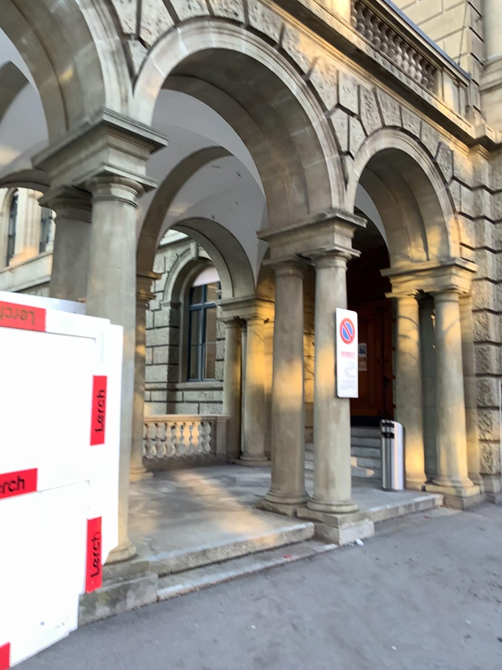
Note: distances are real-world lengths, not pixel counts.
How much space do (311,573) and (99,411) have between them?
7.76ft

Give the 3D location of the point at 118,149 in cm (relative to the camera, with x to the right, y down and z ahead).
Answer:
(-107, -144, 450)

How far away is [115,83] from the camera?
456 centimetres

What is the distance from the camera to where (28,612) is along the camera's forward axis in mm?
3416

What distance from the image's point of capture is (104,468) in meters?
4.07

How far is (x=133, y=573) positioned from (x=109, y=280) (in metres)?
2.23

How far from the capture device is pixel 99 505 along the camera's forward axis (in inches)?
158

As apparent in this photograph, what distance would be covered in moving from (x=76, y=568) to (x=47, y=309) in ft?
5.82

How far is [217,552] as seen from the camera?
4.86 metres

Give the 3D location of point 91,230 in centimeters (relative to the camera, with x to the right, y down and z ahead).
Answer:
(-128, -79, 450)

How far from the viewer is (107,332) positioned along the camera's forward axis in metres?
4.09

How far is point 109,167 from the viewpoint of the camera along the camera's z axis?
4.45 meters

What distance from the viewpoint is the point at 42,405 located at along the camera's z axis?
353 cm

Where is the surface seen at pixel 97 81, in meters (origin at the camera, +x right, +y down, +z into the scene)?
(-1.26, -2.02, 4.56)

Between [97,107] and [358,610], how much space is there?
14.4 feet

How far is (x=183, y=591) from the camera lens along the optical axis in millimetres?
4324

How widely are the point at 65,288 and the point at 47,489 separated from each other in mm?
1876
